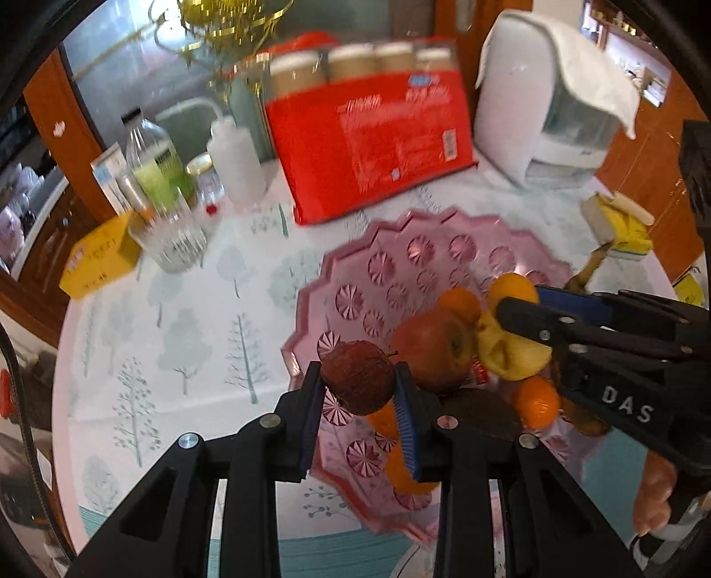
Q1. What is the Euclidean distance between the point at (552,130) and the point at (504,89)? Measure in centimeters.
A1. 9.1 cm

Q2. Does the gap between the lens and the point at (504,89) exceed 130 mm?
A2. Yep

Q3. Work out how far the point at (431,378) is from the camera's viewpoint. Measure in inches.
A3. 7.1 in

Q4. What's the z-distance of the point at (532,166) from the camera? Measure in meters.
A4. 0.316 m

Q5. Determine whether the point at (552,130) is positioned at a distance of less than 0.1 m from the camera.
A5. Nope

